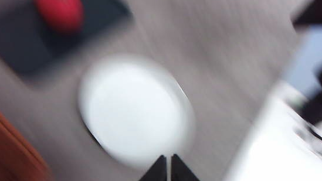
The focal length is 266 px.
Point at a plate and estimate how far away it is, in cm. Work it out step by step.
Location: (136, 110)
Edge pixels: (94, 136), (176, 81)
Span in the image = sqrt((176 - 94)**2 + (136 - 81)**2) = 99 px
True span ~ 18.4 cm
Distance from the camera = focal length * true span / span in the image = 266 * 18.4 / 99 = 49.4 cm
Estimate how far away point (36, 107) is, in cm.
43.4
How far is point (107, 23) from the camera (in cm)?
56.1
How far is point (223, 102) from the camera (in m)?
0.543
